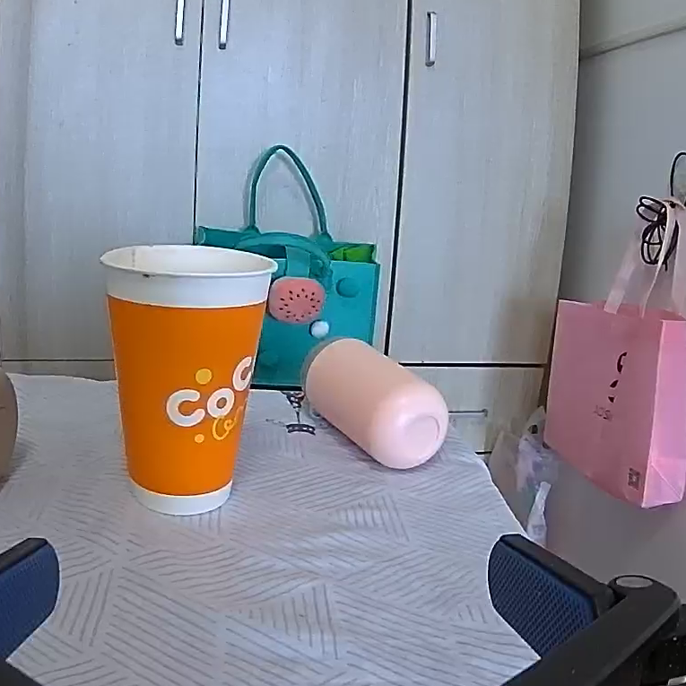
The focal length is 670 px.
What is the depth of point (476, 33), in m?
1.036
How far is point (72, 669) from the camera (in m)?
0.241
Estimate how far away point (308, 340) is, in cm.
98.0
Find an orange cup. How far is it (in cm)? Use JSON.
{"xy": [186, 377], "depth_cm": 32.7}
